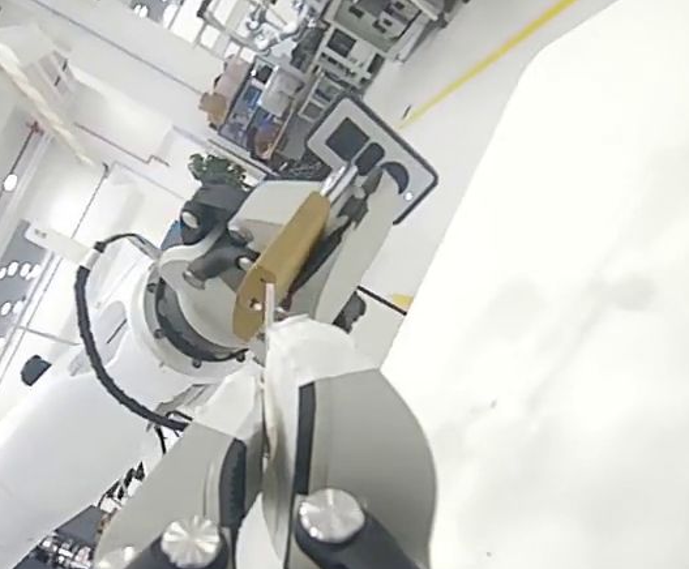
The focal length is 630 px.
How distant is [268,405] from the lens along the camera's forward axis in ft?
0.378

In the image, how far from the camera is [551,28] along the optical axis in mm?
3131

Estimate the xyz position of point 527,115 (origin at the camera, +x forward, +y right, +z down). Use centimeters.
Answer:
(63.4, 16.6, -15.1)

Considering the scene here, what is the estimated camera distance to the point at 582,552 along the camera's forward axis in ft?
0.944

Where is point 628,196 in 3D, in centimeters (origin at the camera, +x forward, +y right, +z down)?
(41.3, 16.7, -5.0)

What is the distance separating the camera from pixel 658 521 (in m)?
0.262

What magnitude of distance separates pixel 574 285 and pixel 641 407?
122mm

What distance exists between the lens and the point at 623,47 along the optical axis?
0.527 meters

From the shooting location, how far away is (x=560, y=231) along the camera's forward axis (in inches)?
18.32

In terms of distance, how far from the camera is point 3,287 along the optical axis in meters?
6.121

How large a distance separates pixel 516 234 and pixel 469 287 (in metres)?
0.058

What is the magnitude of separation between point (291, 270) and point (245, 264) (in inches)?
1.64

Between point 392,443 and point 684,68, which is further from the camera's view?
point 684,68

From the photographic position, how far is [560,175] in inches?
20.17

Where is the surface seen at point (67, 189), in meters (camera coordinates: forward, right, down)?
(6.493, -2.920, -1.037)

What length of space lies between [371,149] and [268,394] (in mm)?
218

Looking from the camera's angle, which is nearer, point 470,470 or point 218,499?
point 218,499

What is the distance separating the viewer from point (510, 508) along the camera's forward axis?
0.350m

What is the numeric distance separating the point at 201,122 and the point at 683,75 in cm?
514.9

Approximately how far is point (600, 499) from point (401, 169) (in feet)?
0.585
